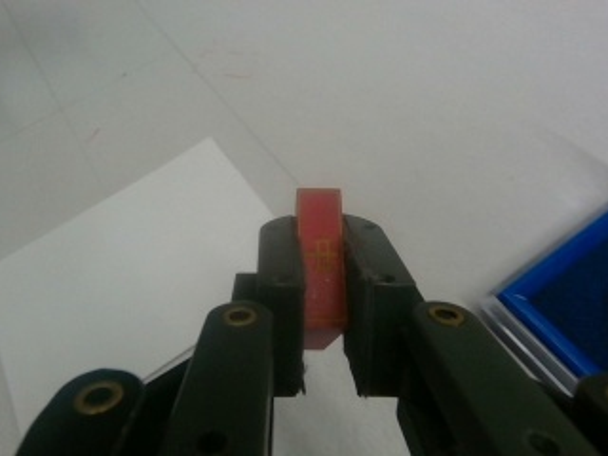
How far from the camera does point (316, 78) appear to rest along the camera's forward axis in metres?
0.265

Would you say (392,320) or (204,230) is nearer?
(392,320)

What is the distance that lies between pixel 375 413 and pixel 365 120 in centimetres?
15.7

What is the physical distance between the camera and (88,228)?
0.732 ft

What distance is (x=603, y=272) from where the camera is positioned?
0.173m

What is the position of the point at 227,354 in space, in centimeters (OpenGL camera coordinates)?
(-1.2, -1.9, -6.1)

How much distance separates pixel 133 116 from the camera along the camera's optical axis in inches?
10.38

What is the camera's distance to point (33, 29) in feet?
1.060

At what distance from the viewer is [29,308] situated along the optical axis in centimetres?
20.2

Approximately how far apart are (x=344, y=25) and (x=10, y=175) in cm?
24.3

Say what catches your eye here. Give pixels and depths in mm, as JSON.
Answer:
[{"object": "blue tray", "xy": [605, 291], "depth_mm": 169}, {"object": "red block", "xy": [320, 266], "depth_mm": 94}]

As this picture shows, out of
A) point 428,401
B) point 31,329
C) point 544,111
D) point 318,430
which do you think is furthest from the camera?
point 544,111

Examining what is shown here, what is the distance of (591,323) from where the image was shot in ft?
0.536

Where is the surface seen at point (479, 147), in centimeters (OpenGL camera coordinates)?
(9.4, 4.4, -22.7)

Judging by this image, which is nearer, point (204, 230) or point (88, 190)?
point (204, 230)

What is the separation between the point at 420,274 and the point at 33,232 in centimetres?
21.1

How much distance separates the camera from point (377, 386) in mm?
77

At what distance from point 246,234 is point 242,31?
0.170 m
